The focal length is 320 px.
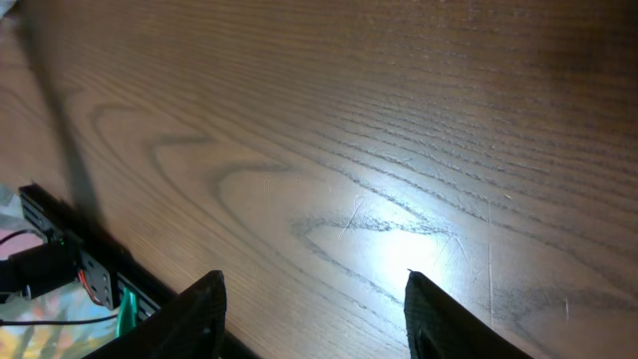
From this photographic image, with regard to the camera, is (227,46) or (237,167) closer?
(227,46)

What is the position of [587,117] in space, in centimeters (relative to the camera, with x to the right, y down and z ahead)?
(11.6, -2.6, 13.7)

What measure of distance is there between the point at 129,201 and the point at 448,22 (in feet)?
1.222

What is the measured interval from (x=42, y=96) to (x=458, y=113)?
53.0cm

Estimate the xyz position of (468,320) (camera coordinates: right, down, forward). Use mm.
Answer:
(31, 29, 66)

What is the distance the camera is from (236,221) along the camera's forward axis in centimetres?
27.9

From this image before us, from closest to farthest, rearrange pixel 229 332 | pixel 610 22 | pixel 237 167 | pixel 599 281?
pixel 610 22
pixel 599 281
pixel 237 167
pixel 229 332

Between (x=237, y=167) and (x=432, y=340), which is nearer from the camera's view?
(x=432, y=340)

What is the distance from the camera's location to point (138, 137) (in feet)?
1.088

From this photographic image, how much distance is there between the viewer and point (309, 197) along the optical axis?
0.754 ft

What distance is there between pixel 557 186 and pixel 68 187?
0.571 metres

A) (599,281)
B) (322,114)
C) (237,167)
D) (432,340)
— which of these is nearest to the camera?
(432,340)

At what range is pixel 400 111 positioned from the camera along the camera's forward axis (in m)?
0.180

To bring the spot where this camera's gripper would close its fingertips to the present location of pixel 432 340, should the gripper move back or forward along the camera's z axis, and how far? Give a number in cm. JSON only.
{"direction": "back", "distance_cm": 1.8}

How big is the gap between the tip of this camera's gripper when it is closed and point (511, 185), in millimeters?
120

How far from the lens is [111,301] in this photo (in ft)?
1.329

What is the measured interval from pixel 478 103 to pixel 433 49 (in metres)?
0.035

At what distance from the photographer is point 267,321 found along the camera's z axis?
0.949 feet

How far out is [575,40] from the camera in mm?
133

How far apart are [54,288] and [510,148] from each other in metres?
0.527

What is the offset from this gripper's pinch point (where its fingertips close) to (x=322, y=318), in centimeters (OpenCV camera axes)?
(0.5, 7.5, 15.7)

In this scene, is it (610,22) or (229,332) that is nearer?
(610,22)

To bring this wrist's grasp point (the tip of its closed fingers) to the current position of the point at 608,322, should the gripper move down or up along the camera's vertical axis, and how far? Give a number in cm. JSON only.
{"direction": "down", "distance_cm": 3.3}

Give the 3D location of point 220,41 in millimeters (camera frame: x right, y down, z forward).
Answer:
(-71, -102, 239)

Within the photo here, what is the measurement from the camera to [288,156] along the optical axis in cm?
23.1

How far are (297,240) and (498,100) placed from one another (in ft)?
0.529

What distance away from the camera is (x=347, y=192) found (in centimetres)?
21.2
